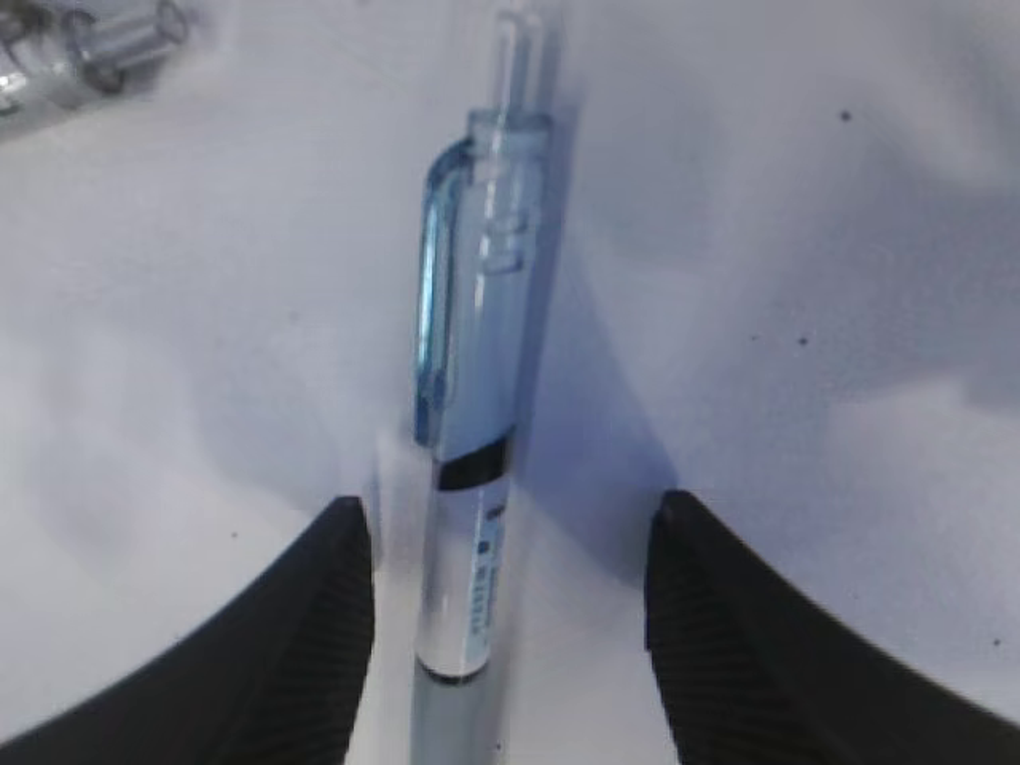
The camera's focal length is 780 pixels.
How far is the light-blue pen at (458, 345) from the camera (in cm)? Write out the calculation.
Real size ≈ 1.4 cm
Opposite edges: (418, 341), (521, 352)
Size in the image = √((521 - 418)² + (352 - 341)²) = 104 px
Depth = focal length · real size / size in the image = 780 · 1.4 / 104 = 10.5 cm
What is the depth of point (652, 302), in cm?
11.0
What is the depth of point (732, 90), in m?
0.100
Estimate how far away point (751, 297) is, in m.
0.108
